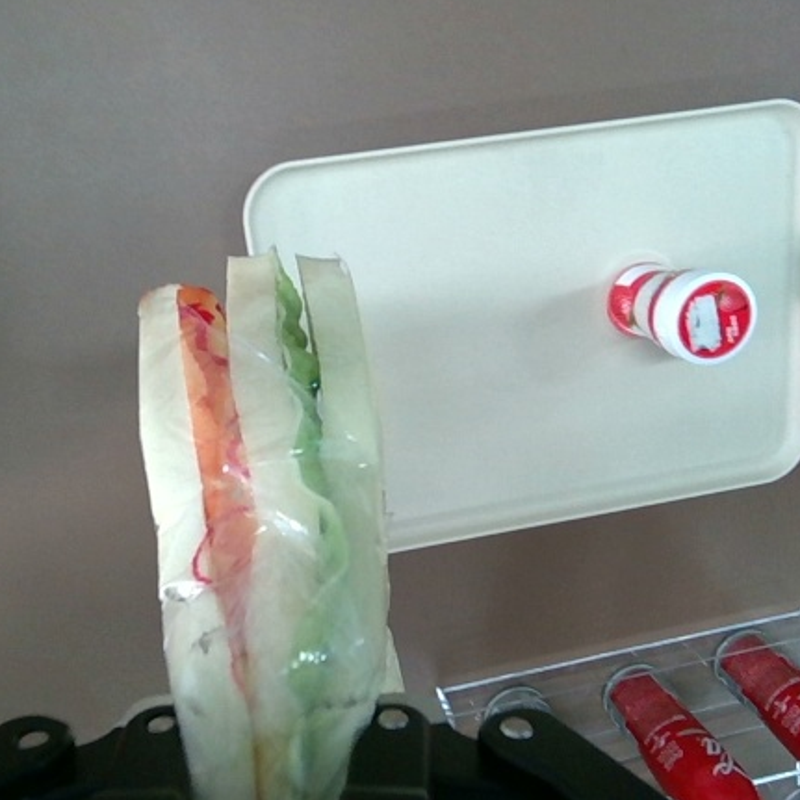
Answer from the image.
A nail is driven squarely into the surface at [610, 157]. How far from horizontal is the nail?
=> about 89°
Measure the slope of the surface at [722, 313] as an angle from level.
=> about 3°
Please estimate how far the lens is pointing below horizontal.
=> about 71°
